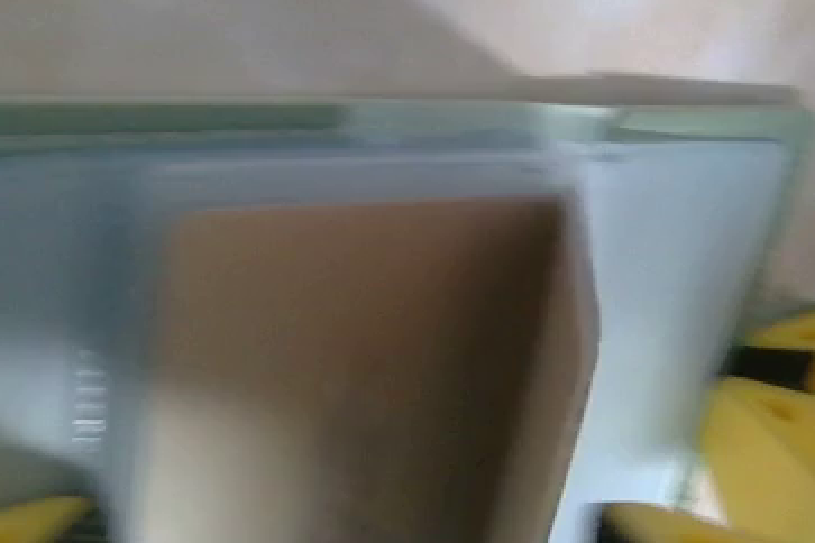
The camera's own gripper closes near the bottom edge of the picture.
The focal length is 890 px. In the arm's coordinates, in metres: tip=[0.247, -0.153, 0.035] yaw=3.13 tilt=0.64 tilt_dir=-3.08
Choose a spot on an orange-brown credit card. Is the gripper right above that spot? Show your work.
Orange-brown credit card: at (351, 436)
Spot straight below the gripper: (261, 459)
Error right in the image: about 0.013 m
Error up in the image: about -0.002 m
Image right, in the arm's axes = (cos(yaw), sin(yaw)) = (cos(3.13), sin(3.13)) = (-1.000, 0.012)
Image up, in the arm's axes = (-sin(yaw), cos(yaw)) = (-0.012, -1.000)
Move = error right * image right + error up * image up = 0.013 * (-1.000, 0.012) + (-0.002) * (-0.012, -1.000) = (-0.013, 0.002) m
Goal = tip + move = (0.247, -0.153) + (-0.013, 0.002) = (0.234, -0.151) m
Length of the move = sqrt((-0.013)^2 + 0.002^2) = 0.013 m
Lined up (within 0.02 m)? 0.013 < 0.02, so yes
